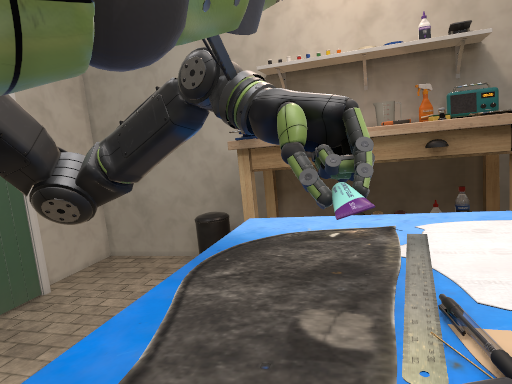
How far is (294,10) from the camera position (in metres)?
2.447

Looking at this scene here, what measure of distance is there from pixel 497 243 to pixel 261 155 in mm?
1684

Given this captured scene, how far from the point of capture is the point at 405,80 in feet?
7.601

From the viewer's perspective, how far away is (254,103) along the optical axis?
379mm

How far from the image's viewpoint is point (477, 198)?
230.3 cm

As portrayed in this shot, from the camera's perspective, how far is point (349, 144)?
1.167 feet

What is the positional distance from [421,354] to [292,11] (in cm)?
256.6

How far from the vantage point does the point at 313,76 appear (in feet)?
8.133

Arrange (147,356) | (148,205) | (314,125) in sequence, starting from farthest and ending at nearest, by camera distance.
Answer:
1. (148,205)
2. (314,125)
3. (147,356)

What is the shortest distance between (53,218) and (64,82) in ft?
8.912

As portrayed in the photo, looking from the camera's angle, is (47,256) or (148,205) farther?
(148,205)

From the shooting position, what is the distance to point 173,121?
1.471ft

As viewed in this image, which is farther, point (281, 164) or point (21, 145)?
point (281, 164)

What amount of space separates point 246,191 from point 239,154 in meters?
0.216

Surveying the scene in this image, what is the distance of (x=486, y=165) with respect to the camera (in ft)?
7.103

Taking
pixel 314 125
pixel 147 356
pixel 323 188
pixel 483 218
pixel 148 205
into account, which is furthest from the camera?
pixel 148 205

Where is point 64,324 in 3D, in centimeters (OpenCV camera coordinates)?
(-102.3, 70.8, 197.9)

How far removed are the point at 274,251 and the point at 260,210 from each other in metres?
2.254

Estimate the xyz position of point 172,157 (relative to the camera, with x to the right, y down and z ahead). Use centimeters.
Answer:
(-65.3, -27.0, 289.5)

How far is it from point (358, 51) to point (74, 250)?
246.2cm

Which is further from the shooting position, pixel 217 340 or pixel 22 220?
pixel 22 220

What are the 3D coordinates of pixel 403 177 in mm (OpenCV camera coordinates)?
(961, -94, 2412)

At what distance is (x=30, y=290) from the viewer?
7.744 ft
